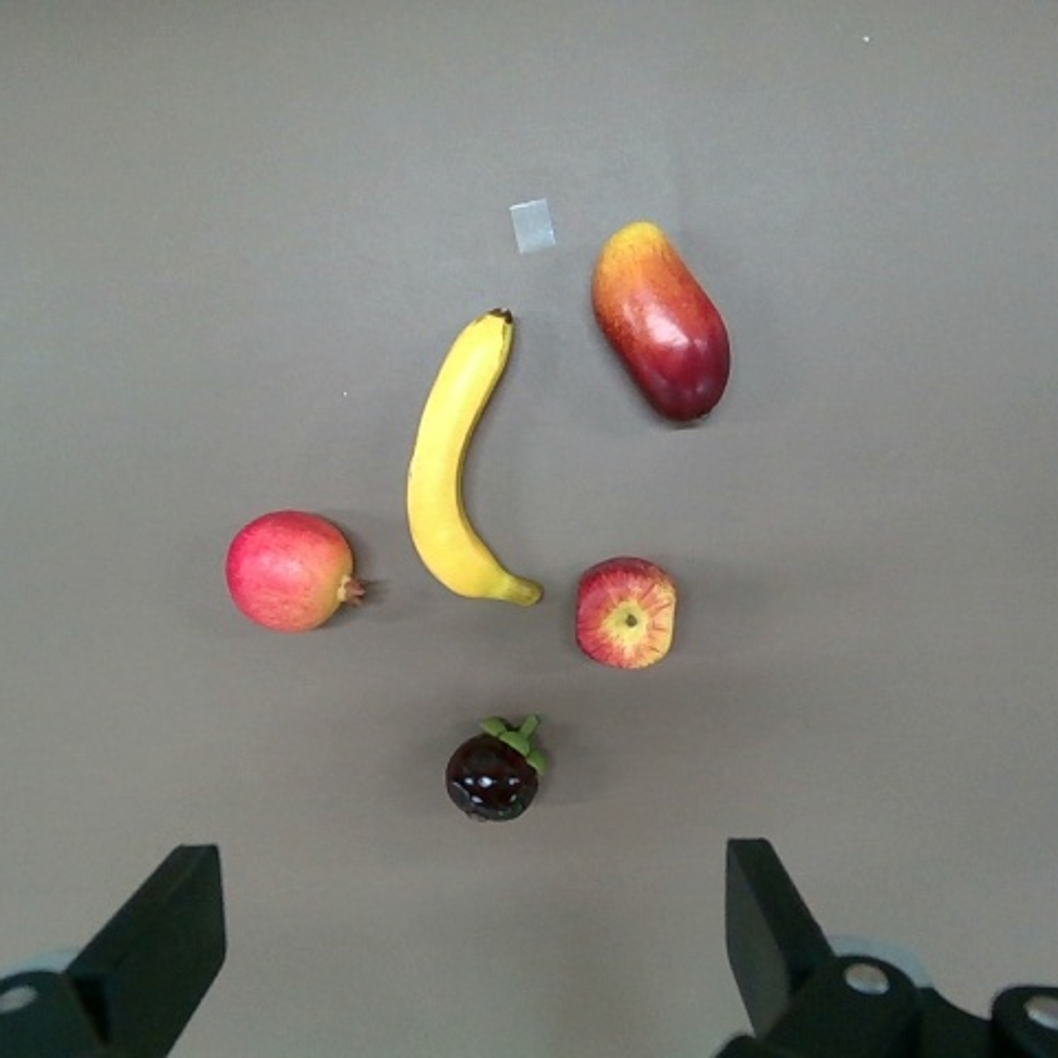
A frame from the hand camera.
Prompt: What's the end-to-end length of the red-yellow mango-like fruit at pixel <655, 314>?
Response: Roughly 11.6 cm at its longest.

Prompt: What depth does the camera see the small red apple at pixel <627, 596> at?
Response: The depth is 51.0 cm.

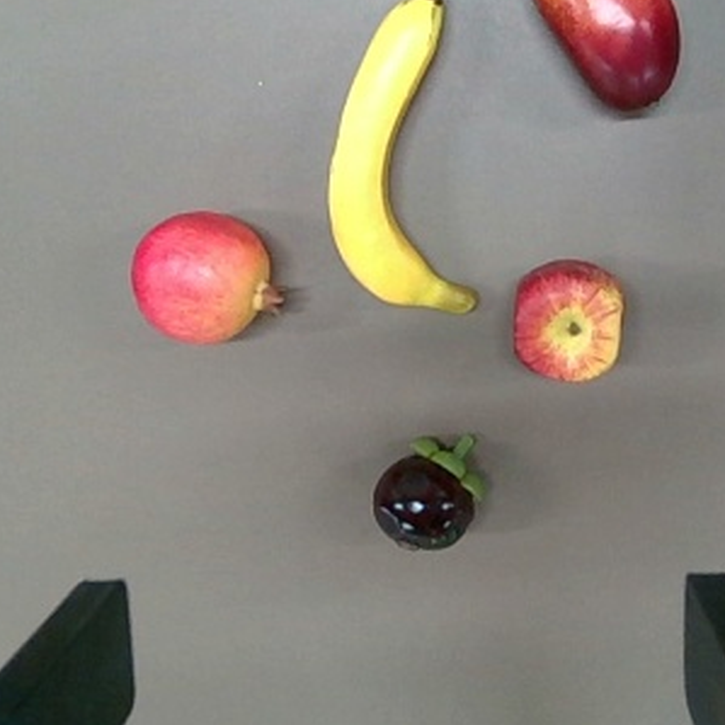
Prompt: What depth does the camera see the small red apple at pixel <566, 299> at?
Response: The depth is 51.4 cm.

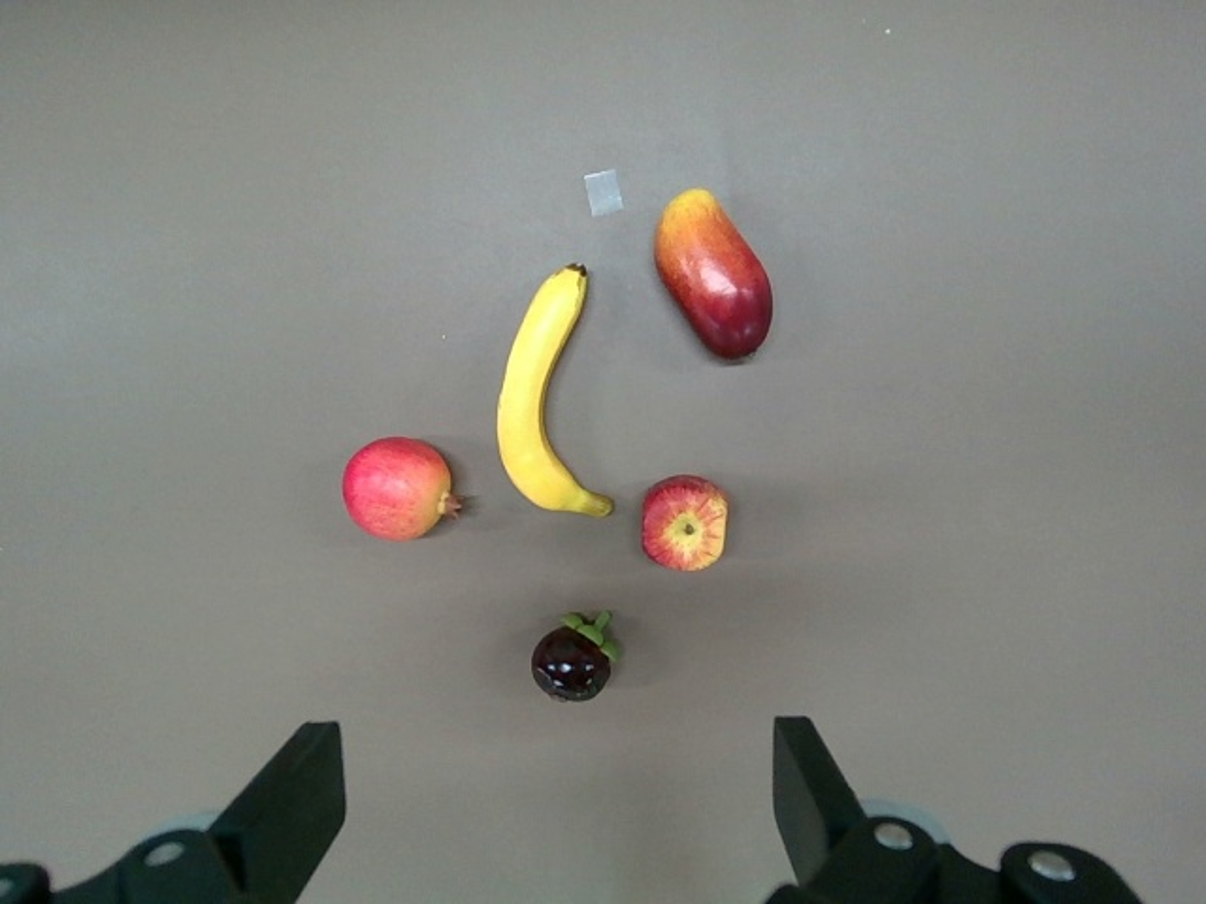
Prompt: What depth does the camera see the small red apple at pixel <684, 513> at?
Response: The depth is 51.0 cm.

